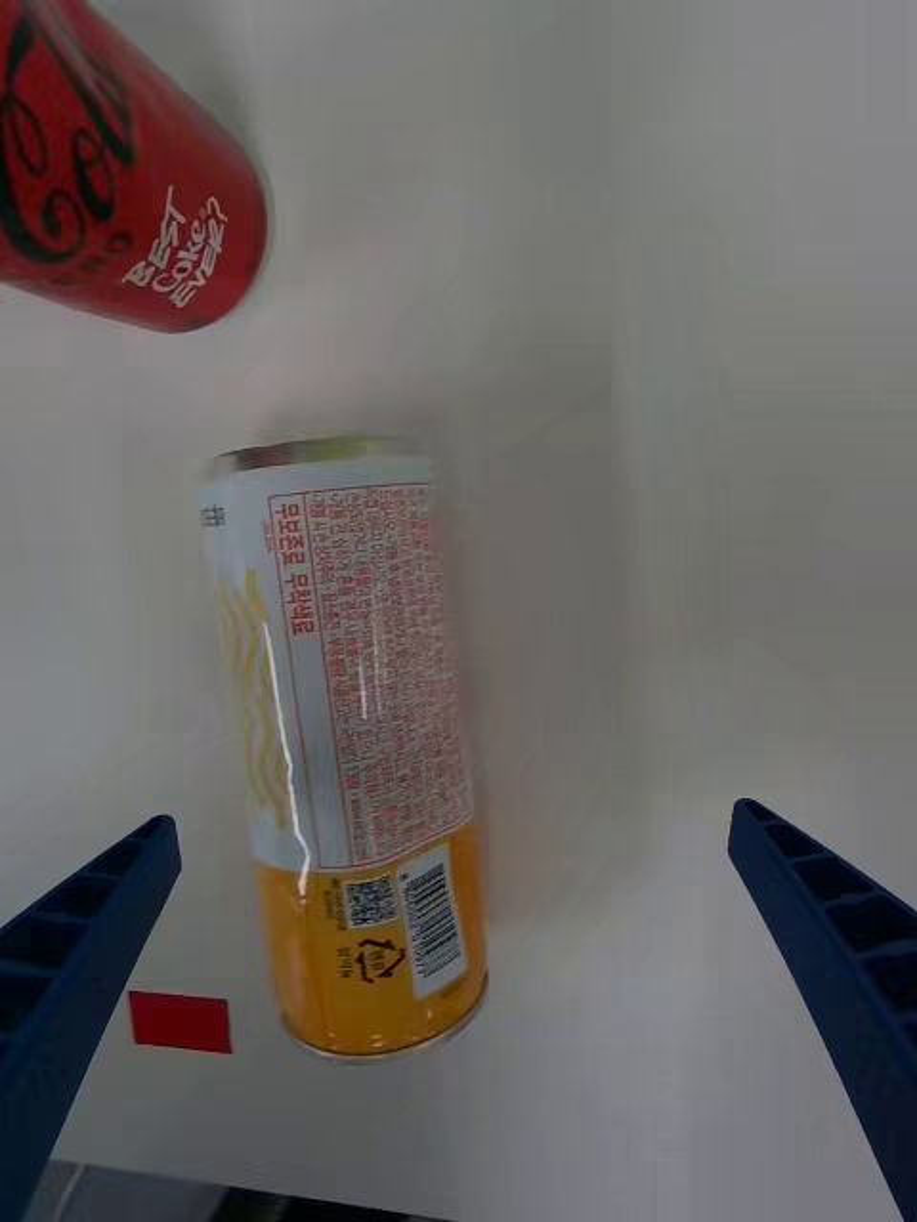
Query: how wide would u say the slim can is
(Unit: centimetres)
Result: Close to 5.0 cm.
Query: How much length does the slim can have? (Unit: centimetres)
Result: I make the slim can about 13.0 cm.
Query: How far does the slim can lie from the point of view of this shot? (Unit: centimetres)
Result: It's roughly 15.2 cm from the lens.
